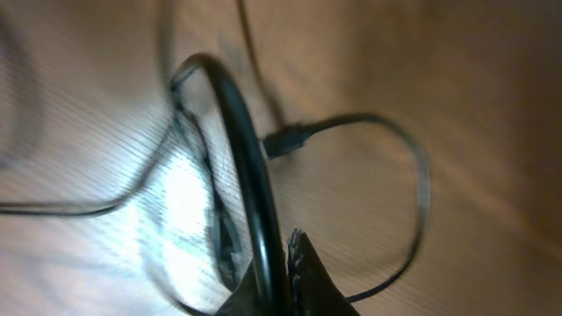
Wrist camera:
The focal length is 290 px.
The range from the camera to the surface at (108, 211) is 220 mm.
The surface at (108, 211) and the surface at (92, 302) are 86 mm apart.
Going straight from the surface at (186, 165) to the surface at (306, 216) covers 98 mm.
